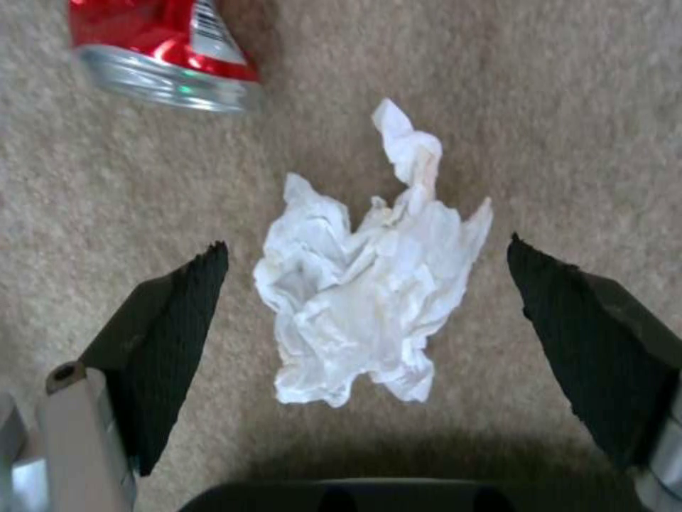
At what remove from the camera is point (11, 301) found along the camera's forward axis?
0.232 meters

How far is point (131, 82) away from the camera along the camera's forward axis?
9.1cm

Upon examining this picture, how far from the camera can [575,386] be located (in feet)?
0.297

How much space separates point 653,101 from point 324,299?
12.7cm

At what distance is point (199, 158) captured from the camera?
155 mm

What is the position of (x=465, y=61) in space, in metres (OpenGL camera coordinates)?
(0.042, 0.050, -0.117)

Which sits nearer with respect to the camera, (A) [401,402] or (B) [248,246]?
(B) [248,246]

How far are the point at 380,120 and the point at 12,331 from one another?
28.9 centimetres

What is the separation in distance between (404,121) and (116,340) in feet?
0.327

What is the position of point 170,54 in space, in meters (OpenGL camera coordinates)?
(-0.043, 0.039, -0.087)

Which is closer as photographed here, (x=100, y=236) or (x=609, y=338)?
(x=609, y=338)

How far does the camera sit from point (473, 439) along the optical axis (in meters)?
0.198

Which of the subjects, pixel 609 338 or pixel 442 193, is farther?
pixel 442 193

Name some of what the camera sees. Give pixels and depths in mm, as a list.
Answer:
- white crumpled tissue (370, 284): 143 mm
- crushed red can (163, 50): 87 mm

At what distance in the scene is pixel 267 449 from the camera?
0.246 metres

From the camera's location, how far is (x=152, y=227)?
0.179 metres

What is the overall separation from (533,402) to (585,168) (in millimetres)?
96

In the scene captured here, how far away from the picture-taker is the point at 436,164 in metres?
0.126
